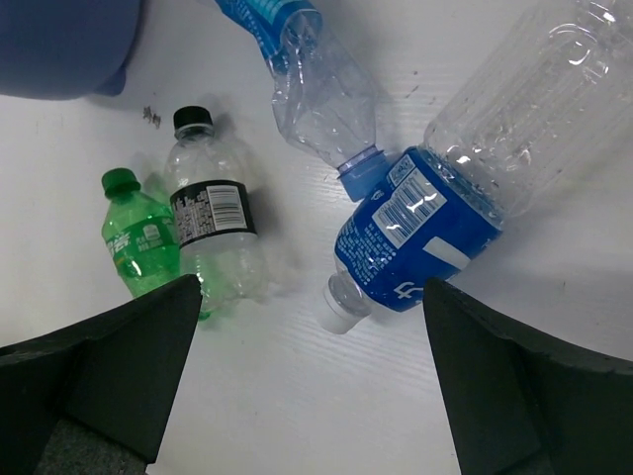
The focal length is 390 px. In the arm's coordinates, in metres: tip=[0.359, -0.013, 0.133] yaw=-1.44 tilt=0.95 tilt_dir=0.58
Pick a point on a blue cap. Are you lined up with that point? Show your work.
Blue cap: at (361, 177)
Where the gripper would land if it went straight down: (371, 267)
Offset right in the image ~ -0.023 m
Offset up in the image ~ 0.049 m
Image right, in the arm's axes = (cos(yaw), sin(yaw)) = (cos(-1.44), sin(-1.44)) = (0.130, -0.991)
Image up, in the arm's axes = (-sin(yaw), cos(yaw)) = (0.991, 0.130)
Move = offset right * image right + offset up * image up = -0.023 * (0.130, -0.991) + 0.049 * (0.991, 0.130) = (0.046, 0.029) m
Target = tip + move = (0.359, -0.013) + (0.046, 0.029) = (0.405, 0.016) m
Length of the move = sqrt(0.046**2 + 0.029**2) = 0.054 m
Lined up (within 0.02 m)? 0.054 >= 0.02, so no
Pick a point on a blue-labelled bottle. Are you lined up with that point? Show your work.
Blue-labelled bottle: at (548, 99)
Where the gripper would land if it went straight down: (371, 267)
Offset right in the image ~ 0.075 m
Offset up in the image ~ 0.088 m
Image right, in the arm's axes = (cos(yaw), sin(yaw)) = (cos(-1.44), sin(-1.44)) = (0.130, -0.991)
Image up, in the arm's axes = (-sin(yaw), cos(yaw)) = (0.991, 0.130)
Move = offset right * image right + offset up * image up = 0.075 * (0.130, -0.991) + 0.088 * (0.991, 0.130) = (0.097, -0.063) m
Target = tip + move = (0.359, -0.013) + (0.097, -0.063) = (0.456, -0.076) m
Length of the move = sqrt(0.097**2 + (-0.063)**2) = 0.116 m
Lined up (within 0.02 m)? 0.116 >= 0.02, so no
